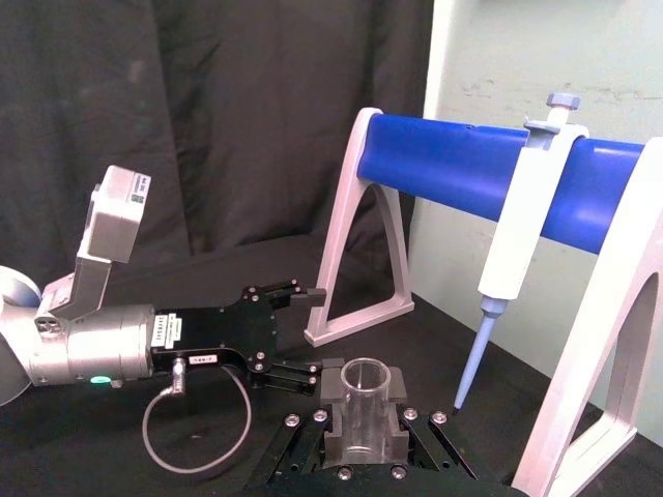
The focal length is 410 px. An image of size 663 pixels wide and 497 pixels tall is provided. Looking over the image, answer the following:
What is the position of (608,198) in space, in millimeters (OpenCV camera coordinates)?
(172, -32, 251)

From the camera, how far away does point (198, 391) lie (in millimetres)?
425

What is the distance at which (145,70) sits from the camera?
610mm

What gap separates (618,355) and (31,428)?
0.526 meters

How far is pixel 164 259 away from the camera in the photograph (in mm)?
729

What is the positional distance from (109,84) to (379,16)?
47.4 centimetres

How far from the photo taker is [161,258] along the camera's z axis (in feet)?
2.381

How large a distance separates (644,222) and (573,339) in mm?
82

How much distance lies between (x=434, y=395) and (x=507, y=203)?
0.247 metres

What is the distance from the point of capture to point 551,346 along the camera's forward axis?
0.773m

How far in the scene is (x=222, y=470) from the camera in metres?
0.344

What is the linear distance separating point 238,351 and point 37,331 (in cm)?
13.8

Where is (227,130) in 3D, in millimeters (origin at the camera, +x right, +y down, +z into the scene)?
(-177, -204, 700)

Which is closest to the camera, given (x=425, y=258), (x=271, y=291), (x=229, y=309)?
(x=229, y=309)

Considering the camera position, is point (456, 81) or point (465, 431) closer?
point (465, 431)

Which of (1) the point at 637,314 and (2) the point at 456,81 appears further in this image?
(2) the point at 456,81

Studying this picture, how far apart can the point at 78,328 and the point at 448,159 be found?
0.319m

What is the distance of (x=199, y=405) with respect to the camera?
1.343 feet

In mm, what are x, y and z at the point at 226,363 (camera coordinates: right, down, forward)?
(-84, 92, 328)

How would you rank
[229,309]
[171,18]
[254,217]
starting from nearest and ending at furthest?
1. [229,309]
2. [171,18]
3. [254,217]

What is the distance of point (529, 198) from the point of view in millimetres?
260

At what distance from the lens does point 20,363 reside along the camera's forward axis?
284 millimetres

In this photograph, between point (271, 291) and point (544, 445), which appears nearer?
point (544, 445)
